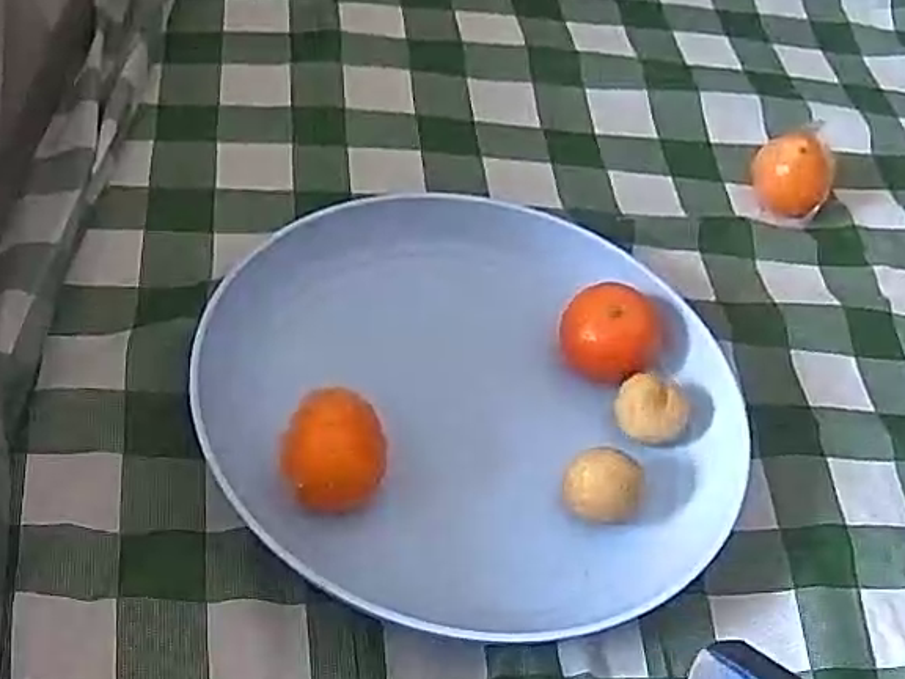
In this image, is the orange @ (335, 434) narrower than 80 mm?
Yes.
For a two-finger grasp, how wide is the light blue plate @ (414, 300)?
The light blue plate @ (414, 300): about 193 mm.
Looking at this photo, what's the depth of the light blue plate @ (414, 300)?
Estimated at 439 mm.
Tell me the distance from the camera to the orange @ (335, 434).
Approximately 364 mm.
